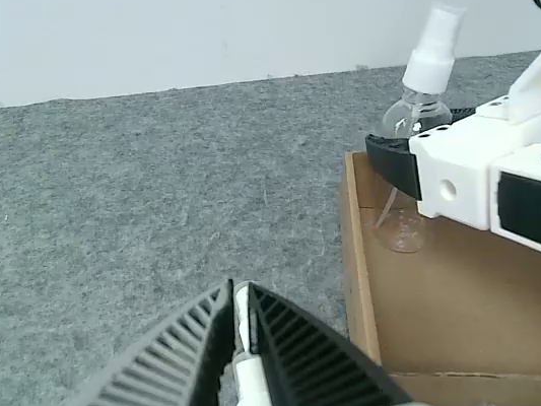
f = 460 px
Between the surface at (486, 242) and the surface at (12, 279), how far is it, in mm?
338mm
Between the bottle near (407, 124) and the surface at (131, 30), how far is it, in mm?
340mm
Between the surface at (93, 327) and the box near (467, 306), how far is it, in mm?
240mm
Between the surface at (73, 379) and the surface at (4, 57), how far is it, in mm?
379mm
Tell me if the bottle near (407, 124) is beyond 700mm from the camera.
no
Compute the depth of the box near (467, 306) in camera coordinates. Use mm.
295mm
Tell me the distance from the camera to the surface at (4, 57). Use mm.
495mm
Out of the surface at (233, 74) and the surface at (93, 327), which one is the farther away?
the surface at (233, 74)
